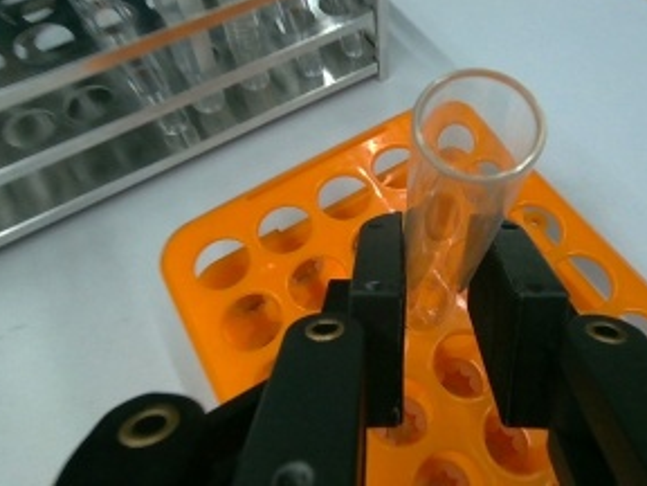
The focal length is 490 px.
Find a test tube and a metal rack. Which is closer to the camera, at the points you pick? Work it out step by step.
Test tube: at (479, 131), depth ≈ 7.5 cm
Metal rack: at (43, 131), depth ≈ 19.0 cm
Depths: 7.5 < 19.0
Closer to the camera: test tube
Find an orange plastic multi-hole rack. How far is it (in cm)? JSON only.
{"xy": [254, 257], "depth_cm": 15.4}
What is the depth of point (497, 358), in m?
0.08
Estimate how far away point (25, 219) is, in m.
0.20
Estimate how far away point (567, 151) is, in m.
0.23
